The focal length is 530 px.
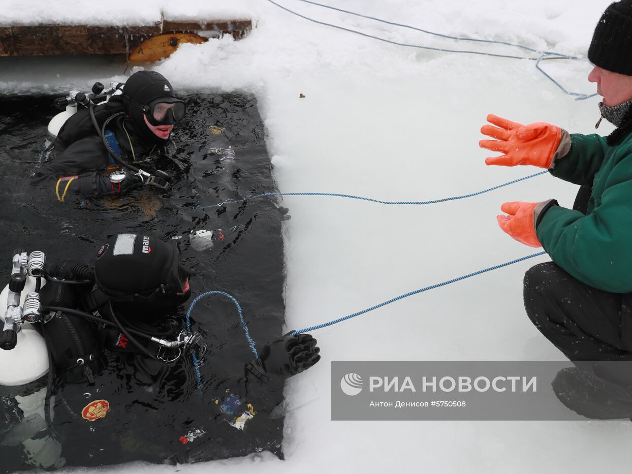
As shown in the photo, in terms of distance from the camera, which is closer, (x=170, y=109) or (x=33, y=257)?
(x=33, y=257)

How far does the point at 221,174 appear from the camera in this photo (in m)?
3.70

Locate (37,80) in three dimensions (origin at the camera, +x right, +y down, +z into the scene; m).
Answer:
(-2.34, -1.31, 4.55)

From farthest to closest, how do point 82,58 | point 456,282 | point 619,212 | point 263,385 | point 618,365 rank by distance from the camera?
point 82,58 > point 456,282 > point 263,385 > point 618,365 > point 619,212

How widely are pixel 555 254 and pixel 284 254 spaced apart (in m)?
1.62

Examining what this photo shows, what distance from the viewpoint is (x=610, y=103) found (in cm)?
198

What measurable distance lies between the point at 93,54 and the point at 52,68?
47cm

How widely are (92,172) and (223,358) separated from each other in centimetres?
163

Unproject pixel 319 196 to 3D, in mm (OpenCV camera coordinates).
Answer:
(23, -272, 3563)

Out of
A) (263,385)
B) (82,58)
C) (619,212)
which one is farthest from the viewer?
(82,58)

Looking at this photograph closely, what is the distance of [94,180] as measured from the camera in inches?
129

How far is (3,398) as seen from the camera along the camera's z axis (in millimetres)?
2418

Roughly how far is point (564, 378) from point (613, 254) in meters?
0.77

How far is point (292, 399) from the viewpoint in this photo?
2420 millimetres

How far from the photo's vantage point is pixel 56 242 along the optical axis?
124 inches

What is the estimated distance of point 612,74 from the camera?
74.0 inches

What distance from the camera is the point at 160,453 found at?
223 centimetres

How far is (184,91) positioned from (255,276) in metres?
2.18

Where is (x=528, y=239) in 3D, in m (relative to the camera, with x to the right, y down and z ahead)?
(0.89, 0.01, 2.22)

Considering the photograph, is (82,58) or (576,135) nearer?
(576,135)

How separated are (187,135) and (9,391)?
220cm

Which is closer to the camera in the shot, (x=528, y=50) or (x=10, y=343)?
(x=10, y=343)

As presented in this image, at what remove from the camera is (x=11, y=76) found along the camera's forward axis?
456 cm
